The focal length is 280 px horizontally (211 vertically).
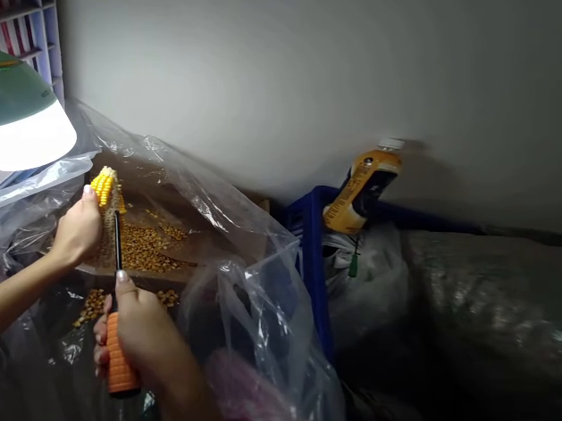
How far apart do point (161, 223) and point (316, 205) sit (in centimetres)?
38.6

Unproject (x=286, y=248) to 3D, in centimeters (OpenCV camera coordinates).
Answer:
(0.2, 6.3, 40.3)

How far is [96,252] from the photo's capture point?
0.29 metres

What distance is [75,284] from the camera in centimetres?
38.8

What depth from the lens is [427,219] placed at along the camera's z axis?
0.75m

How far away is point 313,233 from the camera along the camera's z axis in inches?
21.50

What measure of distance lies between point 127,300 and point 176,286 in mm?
264

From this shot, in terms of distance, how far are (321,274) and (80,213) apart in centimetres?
36.8

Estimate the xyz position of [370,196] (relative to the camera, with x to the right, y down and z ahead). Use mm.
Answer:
(134, -35, 554)

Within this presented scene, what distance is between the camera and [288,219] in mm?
677

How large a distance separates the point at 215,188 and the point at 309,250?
0.20 metres

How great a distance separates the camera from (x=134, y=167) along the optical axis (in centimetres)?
52.3

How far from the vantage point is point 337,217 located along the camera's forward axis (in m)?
0.57

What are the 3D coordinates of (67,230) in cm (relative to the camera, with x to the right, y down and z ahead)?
(-22.4, 3.8, 26.0)

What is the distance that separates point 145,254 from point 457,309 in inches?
21.52

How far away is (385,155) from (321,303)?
0.31 metres

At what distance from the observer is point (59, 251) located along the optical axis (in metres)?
0.24

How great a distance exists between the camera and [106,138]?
47.7cm
